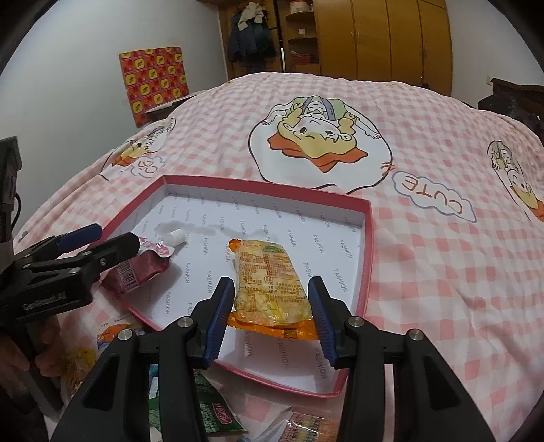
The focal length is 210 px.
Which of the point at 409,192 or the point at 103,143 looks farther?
the point at 103,143

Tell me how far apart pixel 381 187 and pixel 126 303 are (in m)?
0.320

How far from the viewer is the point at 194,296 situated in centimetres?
16.5

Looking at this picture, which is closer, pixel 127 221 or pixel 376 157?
pixel 127 221

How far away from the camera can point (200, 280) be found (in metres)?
0.176

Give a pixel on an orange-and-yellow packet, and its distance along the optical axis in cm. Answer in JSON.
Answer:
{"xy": [265, 262], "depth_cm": 14.2}

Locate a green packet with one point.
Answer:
(217, 415)

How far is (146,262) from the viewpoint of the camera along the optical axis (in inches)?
6.12

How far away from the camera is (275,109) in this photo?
42.4 centimetres

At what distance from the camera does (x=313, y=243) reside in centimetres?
19.6

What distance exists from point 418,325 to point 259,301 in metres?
0.122

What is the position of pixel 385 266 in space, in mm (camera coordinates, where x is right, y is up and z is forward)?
(100, -33, 164)

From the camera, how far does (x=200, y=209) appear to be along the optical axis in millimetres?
252

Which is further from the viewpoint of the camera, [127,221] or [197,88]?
[197,88]

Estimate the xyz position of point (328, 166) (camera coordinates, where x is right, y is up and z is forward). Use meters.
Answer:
(0.083, 0.091, 0.291)

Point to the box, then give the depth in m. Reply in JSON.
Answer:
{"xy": [369, 245], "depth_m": 0.154}

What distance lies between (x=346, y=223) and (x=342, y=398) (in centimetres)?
16.4

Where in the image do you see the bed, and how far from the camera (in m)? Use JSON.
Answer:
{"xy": [425, 272], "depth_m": 0.144}

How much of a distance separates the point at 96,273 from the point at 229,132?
369 millimetres

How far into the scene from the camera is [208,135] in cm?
40.3

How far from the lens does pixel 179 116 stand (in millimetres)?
562
